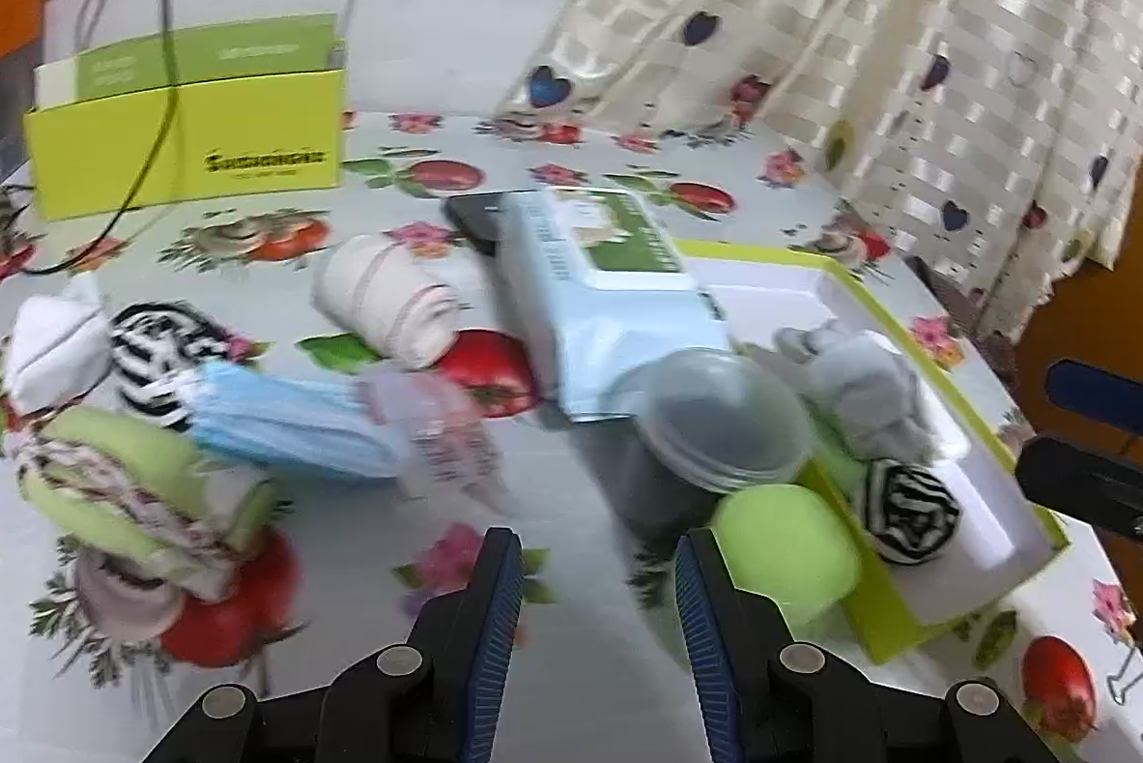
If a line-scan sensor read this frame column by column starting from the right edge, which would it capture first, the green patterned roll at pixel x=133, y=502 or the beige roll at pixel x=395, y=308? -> the beige roll
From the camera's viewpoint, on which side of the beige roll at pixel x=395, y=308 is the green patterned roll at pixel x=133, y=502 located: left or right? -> left
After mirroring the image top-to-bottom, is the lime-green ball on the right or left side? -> right
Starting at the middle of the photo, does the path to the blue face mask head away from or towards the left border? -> towards
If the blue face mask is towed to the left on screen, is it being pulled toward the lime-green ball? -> no
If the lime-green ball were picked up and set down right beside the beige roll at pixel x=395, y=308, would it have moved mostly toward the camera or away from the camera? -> away from the camera
